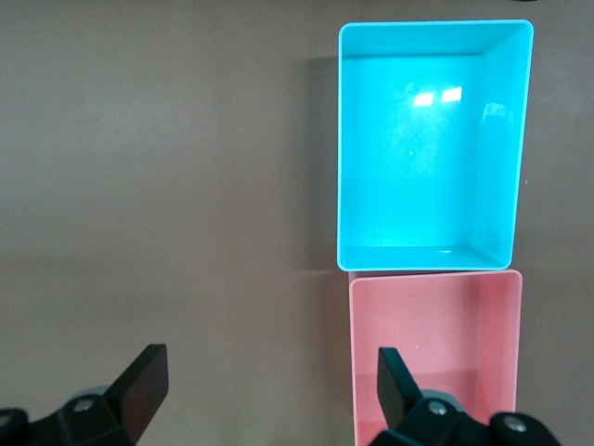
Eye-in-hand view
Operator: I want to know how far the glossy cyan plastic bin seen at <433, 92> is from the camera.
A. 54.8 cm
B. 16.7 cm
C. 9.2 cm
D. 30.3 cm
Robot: A.
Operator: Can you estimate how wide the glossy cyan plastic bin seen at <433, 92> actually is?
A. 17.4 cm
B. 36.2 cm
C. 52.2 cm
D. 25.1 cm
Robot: D.
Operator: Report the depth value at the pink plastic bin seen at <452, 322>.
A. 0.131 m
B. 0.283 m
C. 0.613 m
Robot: C.
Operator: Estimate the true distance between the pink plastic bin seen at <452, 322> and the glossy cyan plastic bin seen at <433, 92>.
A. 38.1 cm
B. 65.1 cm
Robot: A.
